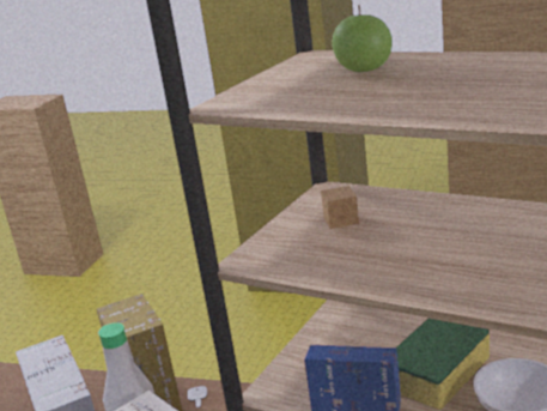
From where this photo was taken, how far away is the surface at column 541, row 284? Answer in cm. Leave out the unit. 65.0
What's the camera's distance to the box at column 59, row 393? Answer in cm. Leave out the unit. 105.1
I'd like the distance from the camera to the sponge at column 439, row 360. Answer in cm. Leave out the unit. 77.8
